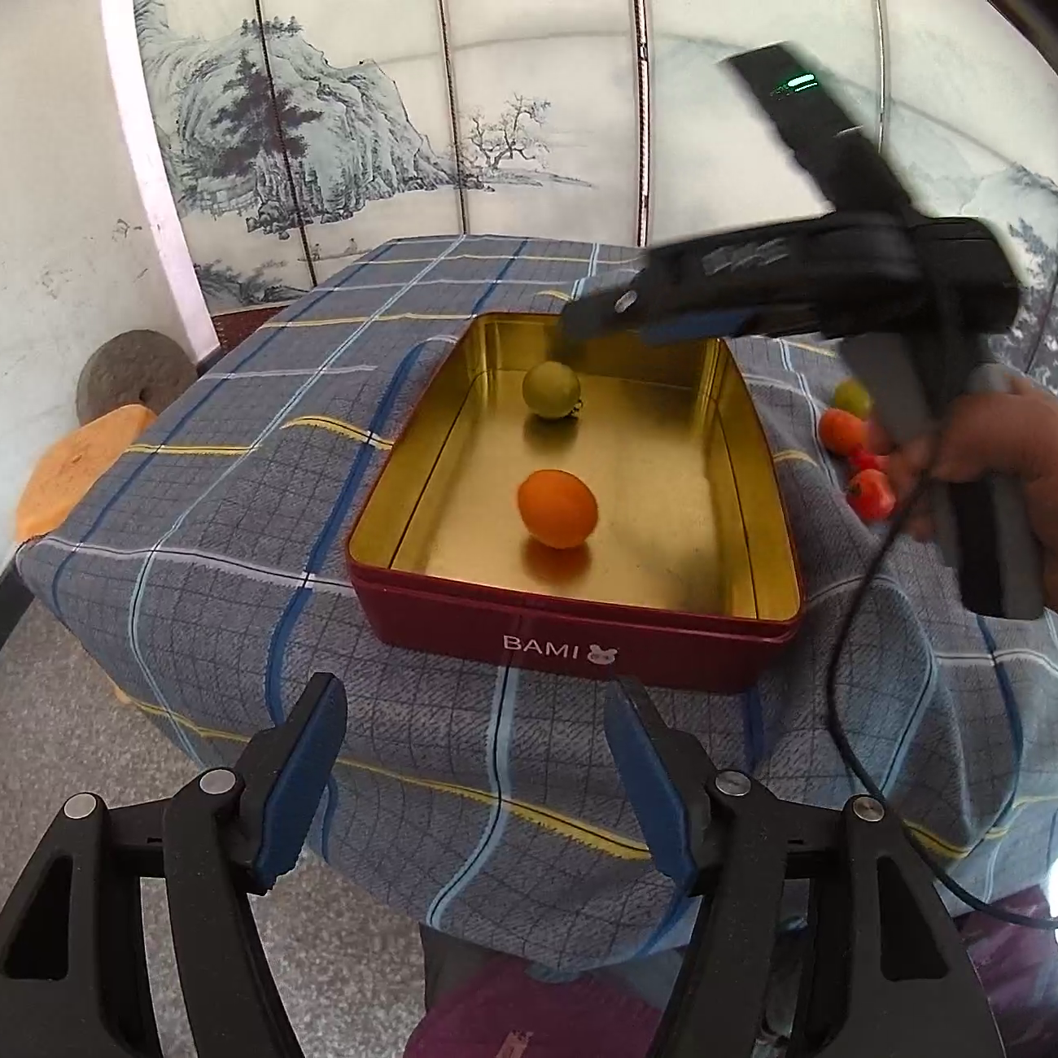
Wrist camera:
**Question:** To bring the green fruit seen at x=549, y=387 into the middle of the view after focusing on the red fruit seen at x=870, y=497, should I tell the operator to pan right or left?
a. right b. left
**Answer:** b

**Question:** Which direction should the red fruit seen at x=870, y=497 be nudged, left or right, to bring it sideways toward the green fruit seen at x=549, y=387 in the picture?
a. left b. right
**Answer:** a

